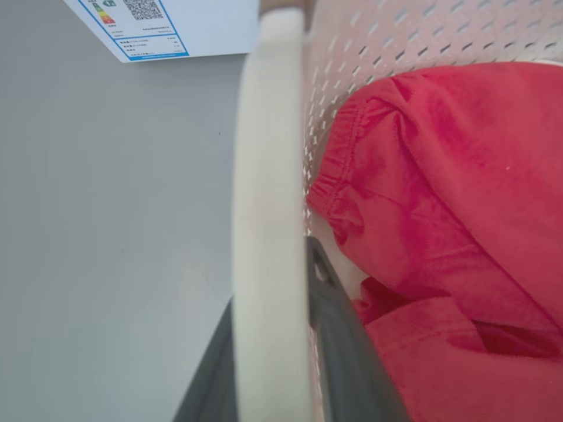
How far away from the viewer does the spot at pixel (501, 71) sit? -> About 121 millimeters.
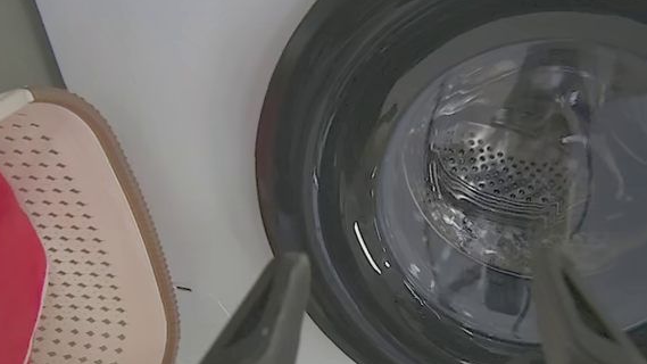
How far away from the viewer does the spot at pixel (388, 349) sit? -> About 548 millimeters.
